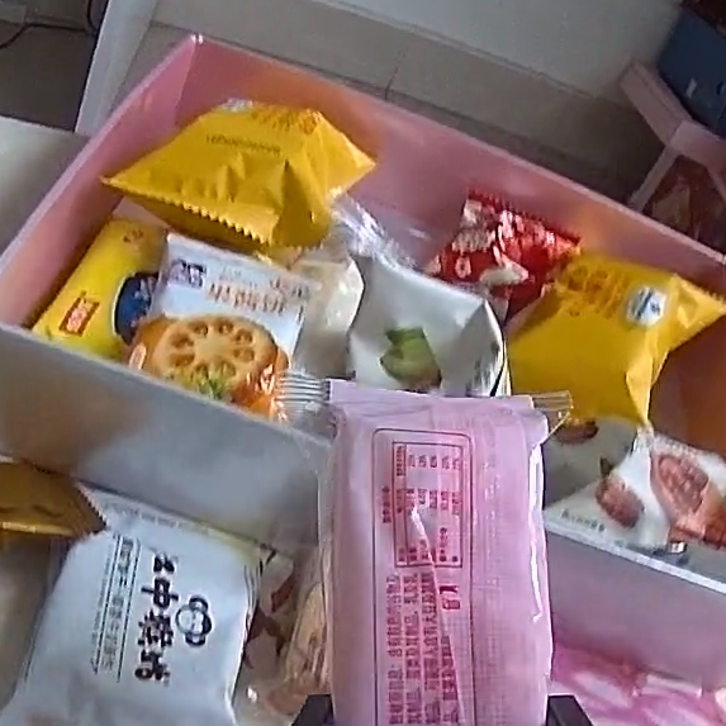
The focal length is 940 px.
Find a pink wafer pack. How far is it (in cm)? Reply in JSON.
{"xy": [430, 499], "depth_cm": 14.4}
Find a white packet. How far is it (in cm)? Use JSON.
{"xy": [127, 682], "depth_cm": 19.6}
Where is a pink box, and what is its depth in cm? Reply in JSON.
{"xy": [703, 620], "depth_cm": 25.6}
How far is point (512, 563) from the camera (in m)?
0.14
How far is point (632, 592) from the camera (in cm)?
24.9
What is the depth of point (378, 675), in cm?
13.5
